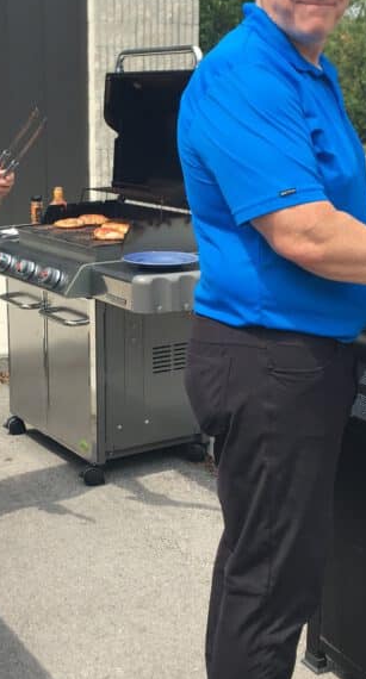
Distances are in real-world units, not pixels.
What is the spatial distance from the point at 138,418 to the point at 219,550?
2023 mm

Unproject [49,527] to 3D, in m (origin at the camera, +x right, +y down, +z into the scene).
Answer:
(-0.51, 0.72, 3.77)

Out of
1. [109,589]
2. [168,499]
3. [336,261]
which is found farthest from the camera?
[168,499]

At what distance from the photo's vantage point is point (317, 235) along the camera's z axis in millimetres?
1743

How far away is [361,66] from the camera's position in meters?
23.3

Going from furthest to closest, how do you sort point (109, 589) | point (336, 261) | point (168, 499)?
1. point (168, 499)
2. point (109, 589)
3. point (336, 261)

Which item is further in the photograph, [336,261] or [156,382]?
[156,382]

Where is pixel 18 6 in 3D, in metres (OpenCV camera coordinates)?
(-1.25, -2.52, 7.15)

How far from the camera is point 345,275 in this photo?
5.91ft

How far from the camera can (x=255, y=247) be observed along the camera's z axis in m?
1.85

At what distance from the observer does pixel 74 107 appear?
746 centimetres

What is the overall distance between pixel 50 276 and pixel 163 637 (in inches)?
57.6

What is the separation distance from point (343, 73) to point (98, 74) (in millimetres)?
17673

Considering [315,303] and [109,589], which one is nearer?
[315,303]

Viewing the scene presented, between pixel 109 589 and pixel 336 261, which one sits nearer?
pixel 336 261

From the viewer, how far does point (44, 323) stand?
168 inches

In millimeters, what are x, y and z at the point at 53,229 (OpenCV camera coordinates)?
(-569, -484, 4205)

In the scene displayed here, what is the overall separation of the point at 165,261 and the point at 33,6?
14.2ft

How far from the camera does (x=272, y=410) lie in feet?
6.19

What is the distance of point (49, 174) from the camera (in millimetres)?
7492

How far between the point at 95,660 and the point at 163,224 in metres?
1.73

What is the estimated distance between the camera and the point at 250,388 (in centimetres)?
190

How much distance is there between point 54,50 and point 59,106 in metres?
0.43
